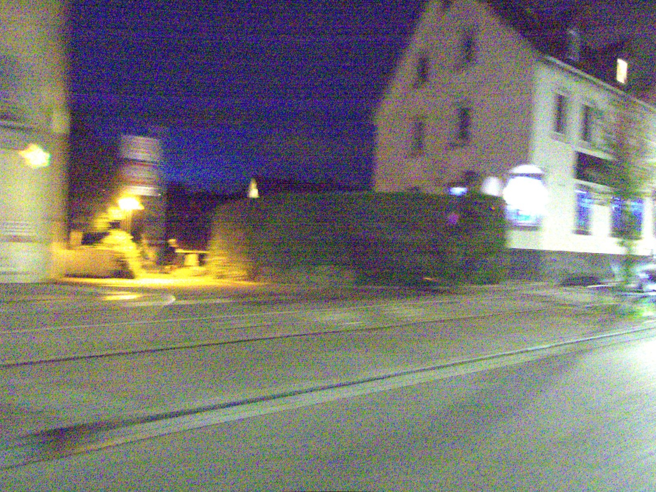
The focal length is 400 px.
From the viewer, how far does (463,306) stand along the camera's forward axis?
8.55m

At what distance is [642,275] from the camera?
37.2 feet

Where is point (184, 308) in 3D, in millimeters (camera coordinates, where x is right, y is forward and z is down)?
(-2532, 7164, 1055)

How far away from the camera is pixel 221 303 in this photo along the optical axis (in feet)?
25.7

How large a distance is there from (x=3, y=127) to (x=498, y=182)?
48.0 feet

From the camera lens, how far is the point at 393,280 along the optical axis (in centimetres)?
1176

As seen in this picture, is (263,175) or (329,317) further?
(263,175)

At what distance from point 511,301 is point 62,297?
9.49 meters

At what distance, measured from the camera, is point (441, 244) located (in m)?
11.6

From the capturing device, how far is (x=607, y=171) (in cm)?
940

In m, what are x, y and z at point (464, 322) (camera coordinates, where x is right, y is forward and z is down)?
(2.43, 7.14, 1.32)

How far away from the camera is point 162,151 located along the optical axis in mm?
10810

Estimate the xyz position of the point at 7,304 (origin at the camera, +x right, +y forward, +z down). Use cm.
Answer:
(-539, 690, 94)

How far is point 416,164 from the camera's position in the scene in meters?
18.6

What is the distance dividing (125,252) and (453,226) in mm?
15903

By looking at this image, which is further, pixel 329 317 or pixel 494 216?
pixel 494 216

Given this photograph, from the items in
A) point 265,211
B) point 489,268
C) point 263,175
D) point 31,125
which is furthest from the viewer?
point 263,175

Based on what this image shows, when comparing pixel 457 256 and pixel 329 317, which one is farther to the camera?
pixel 457 256

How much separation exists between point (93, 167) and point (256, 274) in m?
12.2

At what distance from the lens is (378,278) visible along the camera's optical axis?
11.9 meters

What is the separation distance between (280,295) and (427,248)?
4800mm

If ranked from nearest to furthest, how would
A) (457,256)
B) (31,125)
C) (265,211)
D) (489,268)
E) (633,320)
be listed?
(633,320), (31,125), (457,256), (489,268), (265,211)

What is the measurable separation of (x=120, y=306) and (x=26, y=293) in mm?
2401
